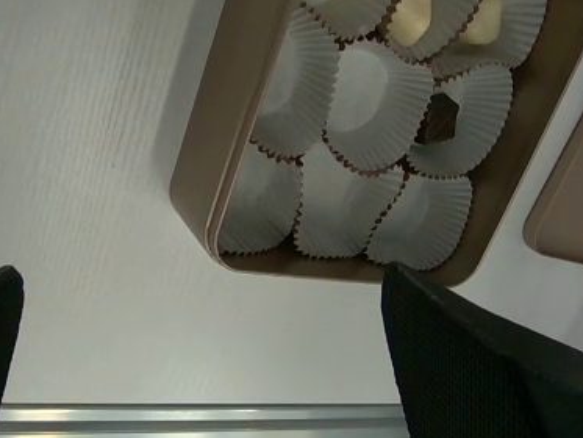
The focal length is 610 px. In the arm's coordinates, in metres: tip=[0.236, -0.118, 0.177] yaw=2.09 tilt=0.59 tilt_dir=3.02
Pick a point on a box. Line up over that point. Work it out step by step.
Box: pixel (225, 86)
Going straight down, the gripper lands at: (67, 105)
Error right in the picture ≈ 0.069 m
Error up in the picture ≈ 0.009 m
Picture right, in the arm's axes = (cos(yaw), sin(yaw)) = (cos(2.09), sin(2.09)) = (-0.496, 0.868)
Picture up, in the arm's axes = (-sin(yaw), cos(yaw)) = (-0.868, -0.496)
Move = error right × picture right + error up × picture up = 0.069 × (-0.496, 0.868) + 0.009 × (-0.868, -0.496) = (-0.042, 0.055) m
Target = tip + move = (0.236, -0.118) + (-0.042, 0.055) = (0.194, -0.063) m
Distance to move = √((-0.042)² + 0.055²) = 0.069 m
Lined up before the move (within 0.02 m)? 0.069 ≥ 0.02, so no
